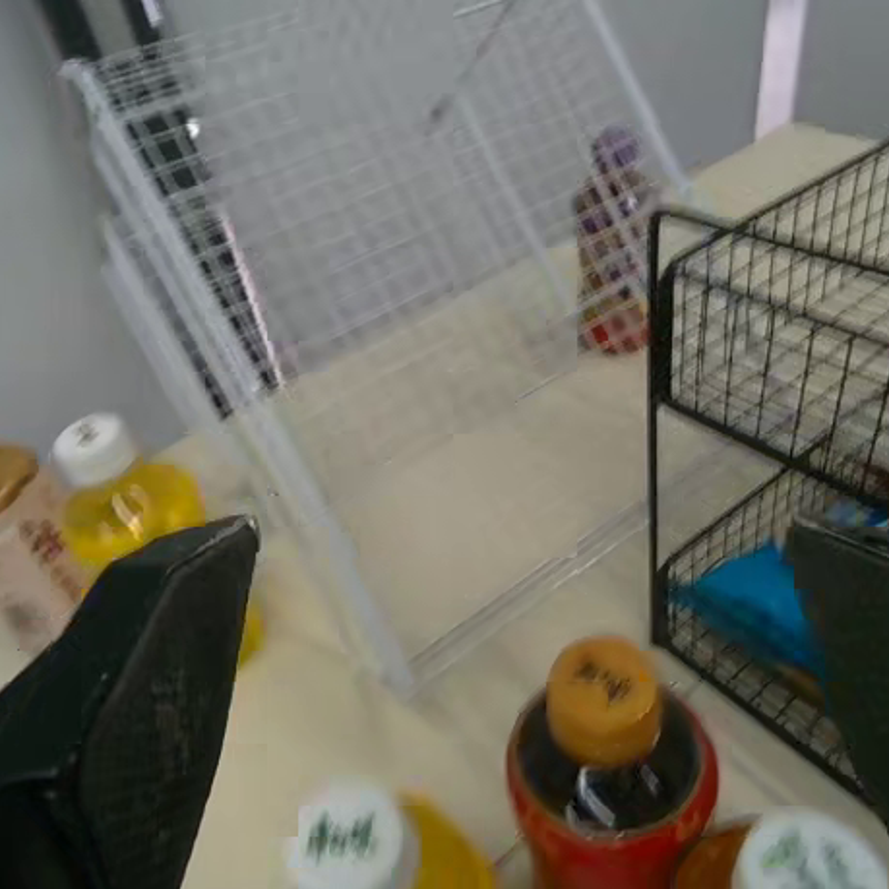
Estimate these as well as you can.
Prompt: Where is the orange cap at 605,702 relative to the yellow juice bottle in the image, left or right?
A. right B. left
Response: A.

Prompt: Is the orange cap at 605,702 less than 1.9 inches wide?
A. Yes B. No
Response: A.

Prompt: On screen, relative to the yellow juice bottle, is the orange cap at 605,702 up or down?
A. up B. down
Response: A.

